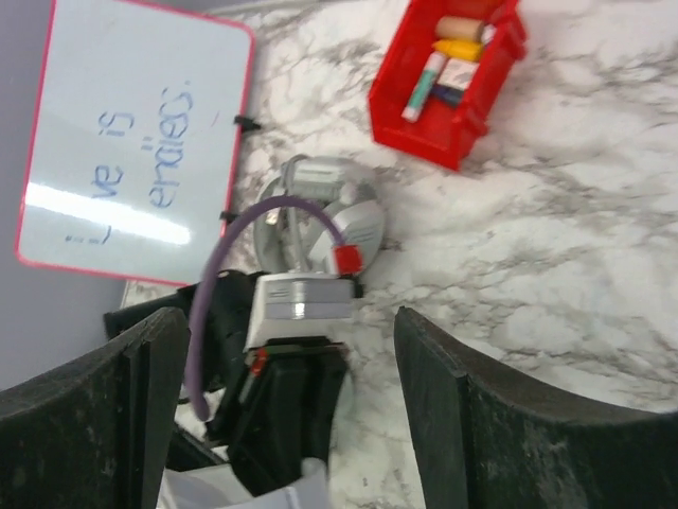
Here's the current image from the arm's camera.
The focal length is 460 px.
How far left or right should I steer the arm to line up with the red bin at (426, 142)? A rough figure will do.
Right by 6 in

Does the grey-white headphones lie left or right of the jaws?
Right

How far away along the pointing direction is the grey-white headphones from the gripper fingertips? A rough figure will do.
13 in

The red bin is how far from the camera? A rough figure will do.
20 in

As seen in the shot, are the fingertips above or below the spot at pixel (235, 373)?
Above

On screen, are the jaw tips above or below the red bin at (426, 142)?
Below

